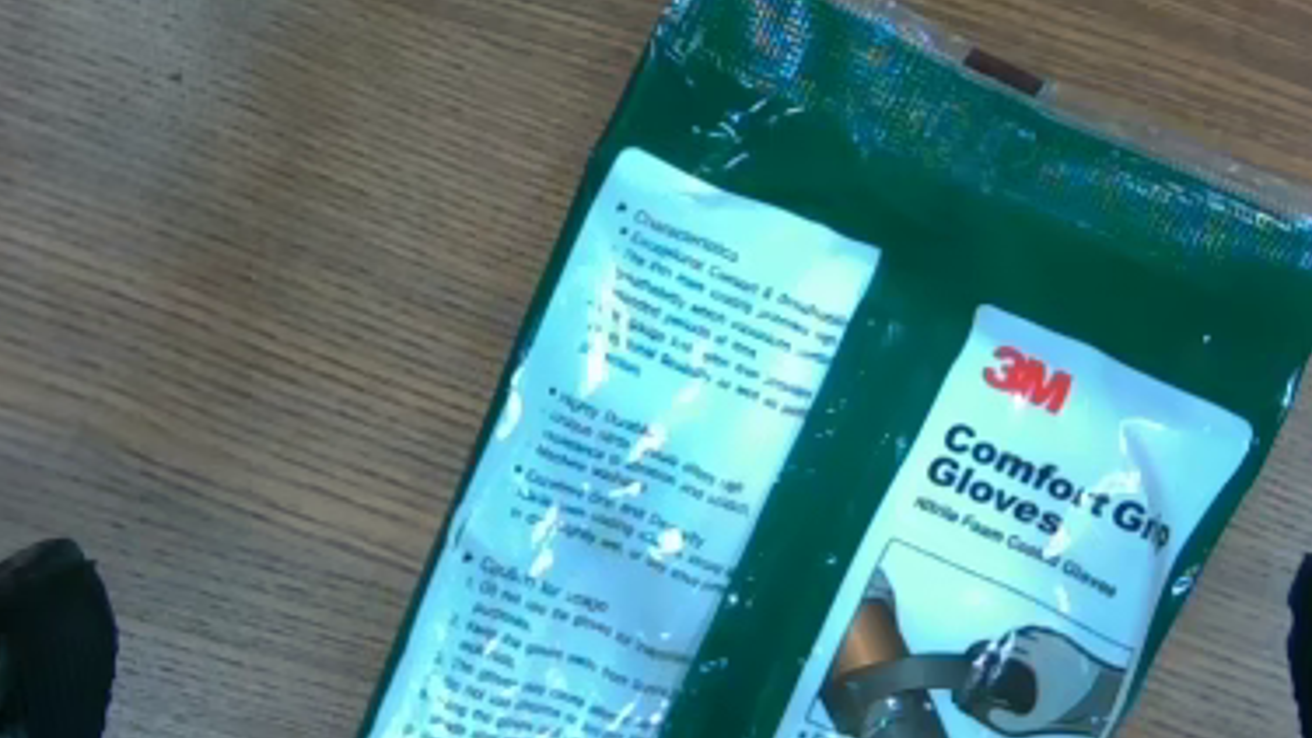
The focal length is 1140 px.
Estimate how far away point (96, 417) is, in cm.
21.2
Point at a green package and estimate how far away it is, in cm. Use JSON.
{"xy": [921, 327], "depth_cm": 20.9}
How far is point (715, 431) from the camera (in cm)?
20.6
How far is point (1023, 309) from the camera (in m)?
0.21
